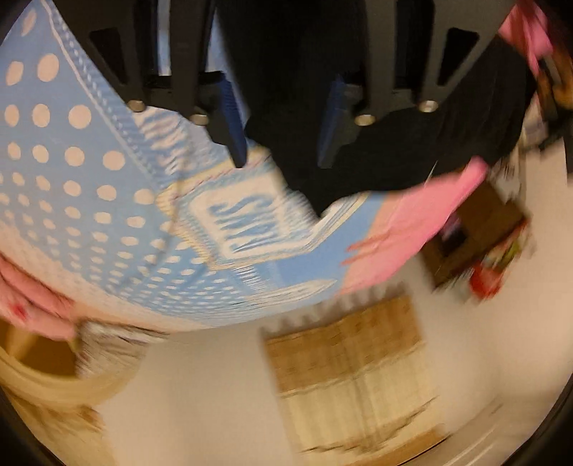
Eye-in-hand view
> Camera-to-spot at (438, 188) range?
About 39 centimetres.
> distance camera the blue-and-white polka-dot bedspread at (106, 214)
About 22 centimetres.
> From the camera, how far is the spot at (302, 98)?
About 16 centimetres.
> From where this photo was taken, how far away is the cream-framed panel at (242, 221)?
About 33 centimetres.
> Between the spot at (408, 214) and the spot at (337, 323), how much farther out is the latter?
About 127 centimetres.
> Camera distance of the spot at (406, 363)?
About 148 centimetres.
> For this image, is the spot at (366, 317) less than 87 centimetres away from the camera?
Nope.
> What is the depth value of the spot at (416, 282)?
About 189 centimetres.
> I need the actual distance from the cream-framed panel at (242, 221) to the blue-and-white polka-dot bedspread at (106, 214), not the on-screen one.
About 20 centimetres.
